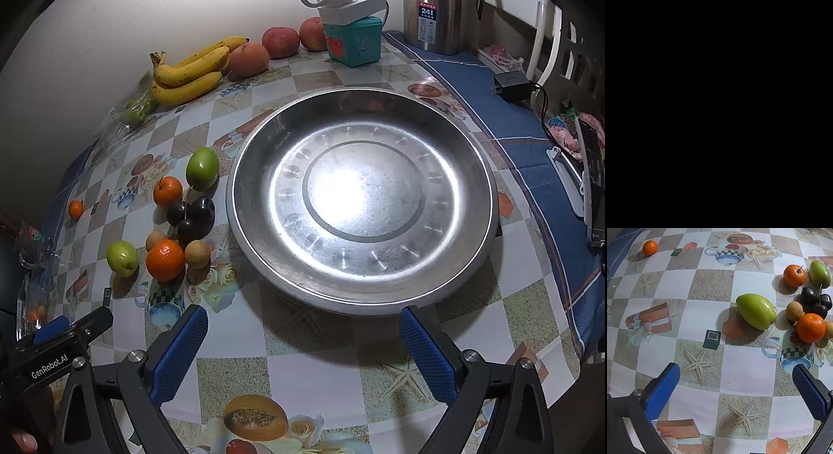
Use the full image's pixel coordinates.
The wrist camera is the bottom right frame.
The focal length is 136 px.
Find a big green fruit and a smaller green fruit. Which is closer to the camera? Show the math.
Big green fruit: at (756, 313), depth ≈ 15.2 cm
Smaller green fruit: at (819, 274), depth ≈ 17.5 cm
Depths: 15.2 < 17.5
Answer: big green fruit
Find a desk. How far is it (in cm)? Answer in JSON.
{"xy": [711, 283], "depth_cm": 20.4}
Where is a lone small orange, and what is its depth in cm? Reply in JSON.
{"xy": [649, 248], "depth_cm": 21.9}
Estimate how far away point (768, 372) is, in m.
0.158
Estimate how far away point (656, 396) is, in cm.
6.5
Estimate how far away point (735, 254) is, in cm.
22.6
